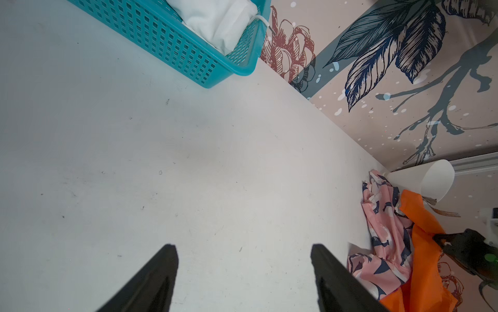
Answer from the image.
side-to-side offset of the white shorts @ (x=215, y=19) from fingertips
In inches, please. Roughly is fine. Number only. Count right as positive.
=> -2
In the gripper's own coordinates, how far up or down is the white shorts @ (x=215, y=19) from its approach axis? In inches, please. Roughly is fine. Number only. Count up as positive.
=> 6
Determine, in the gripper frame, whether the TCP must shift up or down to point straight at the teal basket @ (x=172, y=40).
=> up
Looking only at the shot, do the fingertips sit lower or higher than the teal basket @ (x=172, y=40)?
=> lower
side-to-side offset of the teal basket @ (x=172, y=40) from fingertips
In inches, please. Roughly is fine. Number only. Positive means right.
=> -4
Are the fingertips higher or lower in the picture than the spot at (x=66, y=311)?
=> higher
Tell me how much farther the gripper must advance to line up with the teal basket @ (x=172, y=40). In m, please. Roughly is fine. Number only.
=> 0.22
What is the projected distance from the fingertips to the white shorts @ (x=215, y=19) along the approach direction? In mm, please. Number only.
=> 335
